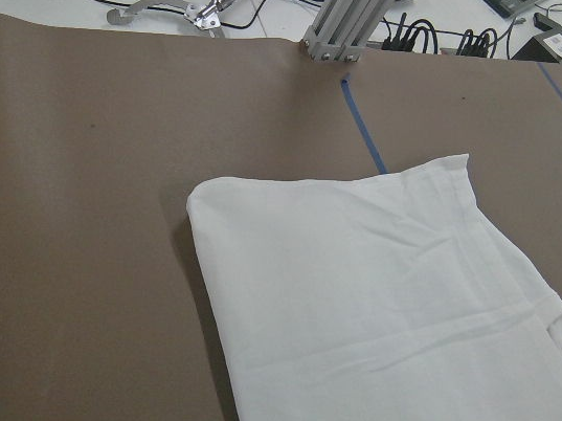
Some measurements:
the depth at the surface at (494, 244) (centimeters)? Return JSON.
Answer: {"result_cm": 50.8}
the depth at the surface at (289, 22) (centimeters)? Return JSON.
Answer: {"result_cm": 75.7}
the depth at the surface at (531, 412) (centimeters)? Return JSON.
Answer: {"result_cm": 41.5}
